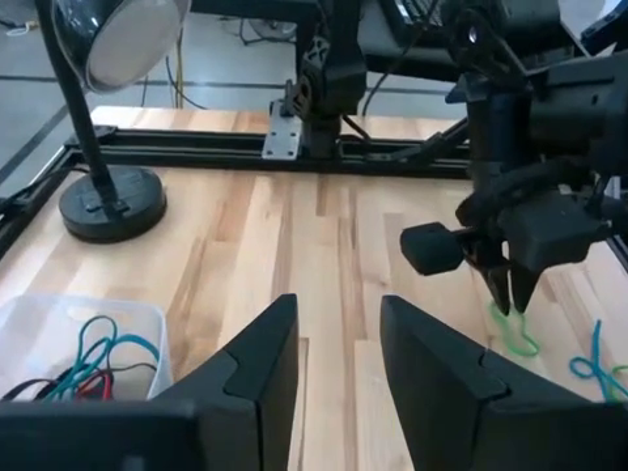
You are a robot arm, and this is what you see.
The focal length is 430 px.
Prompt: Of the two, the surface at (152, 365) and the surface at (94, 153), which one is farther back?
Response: surface at (94, 153)

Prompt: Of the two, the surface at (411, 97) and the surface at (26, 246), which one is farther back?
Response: surface at (411, 97)

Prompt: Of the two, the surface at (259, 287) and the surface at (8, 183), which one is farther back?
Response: surface at (8, 183)

